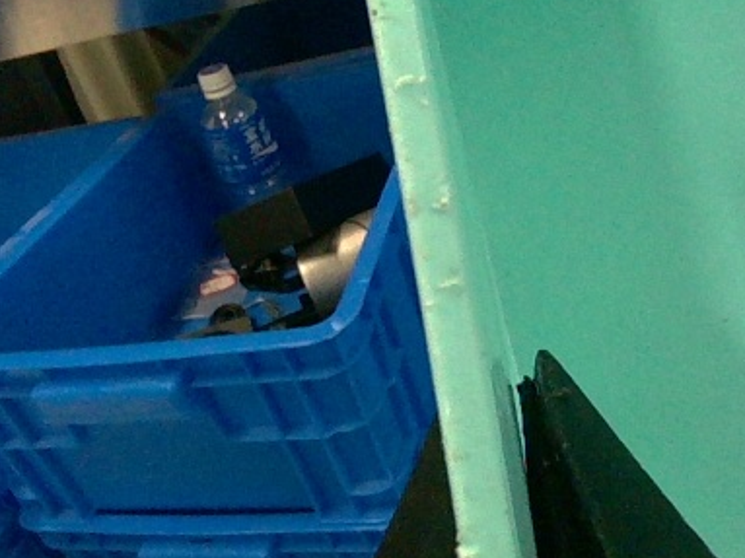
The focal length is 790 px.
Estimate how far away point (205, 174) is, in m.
0.876
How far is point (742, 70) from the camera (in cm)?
15.9
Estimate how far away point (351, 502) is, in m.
0.503
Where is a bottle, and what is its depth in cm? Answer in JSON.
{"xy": [246, 160], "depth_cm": 76.1}
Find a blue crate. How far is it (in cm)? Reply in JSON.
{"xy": [107, 415], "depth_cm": 47.1}
